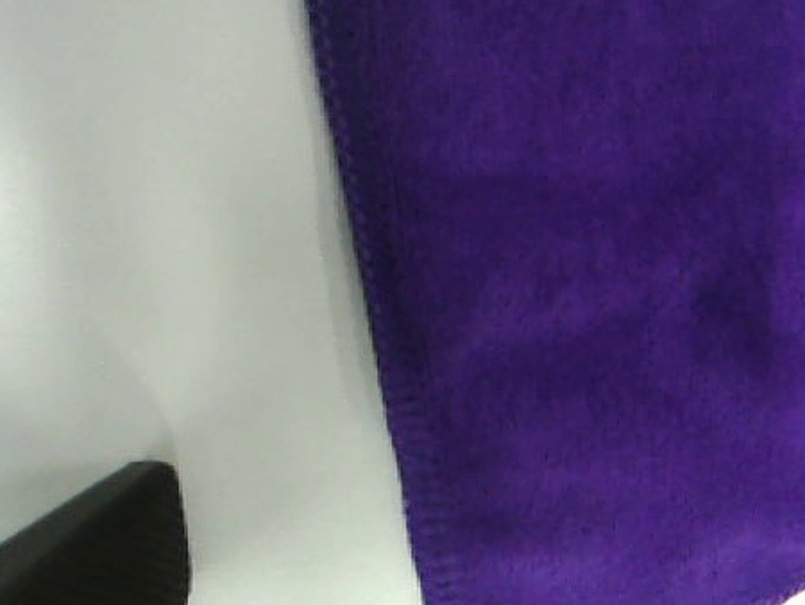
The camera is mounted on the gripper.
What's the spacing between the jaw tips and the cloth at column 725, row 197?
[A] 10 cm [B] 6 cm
[B] 6 cm
